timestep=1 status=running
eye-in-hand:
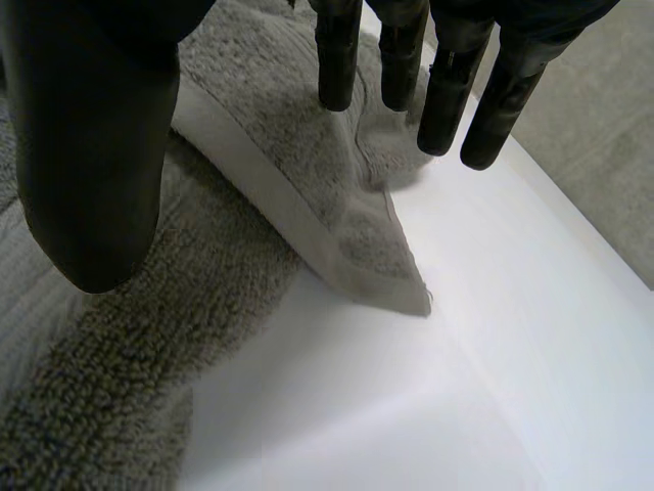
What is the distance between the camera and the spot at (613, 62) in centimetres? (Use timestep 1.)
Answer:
62.9
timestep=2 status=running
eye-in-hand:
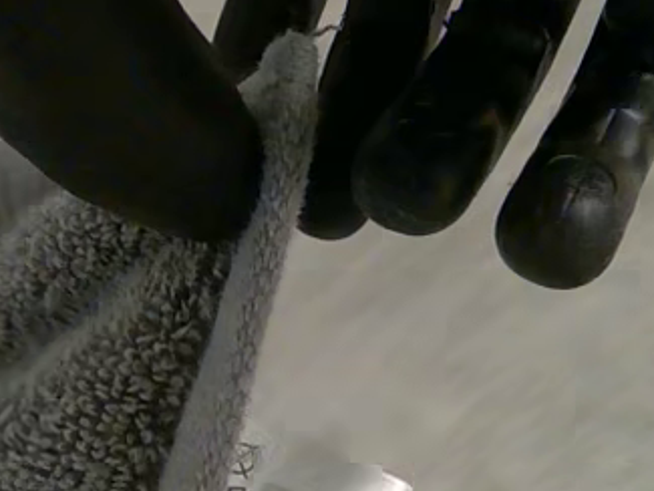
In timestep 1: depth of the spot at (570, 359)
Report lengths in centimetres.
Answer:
37.9
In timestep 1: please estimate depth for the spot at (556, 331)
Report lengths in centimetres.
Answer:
39.5
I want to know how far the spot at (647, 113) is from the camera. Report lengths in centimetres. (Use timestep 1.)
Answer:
60.0
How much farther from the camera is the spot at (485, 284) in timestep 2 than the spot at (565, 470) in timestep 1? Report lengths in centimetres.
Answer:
34.1
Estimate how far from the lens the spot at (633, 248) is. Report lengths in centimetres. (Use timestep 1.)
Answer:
61.5
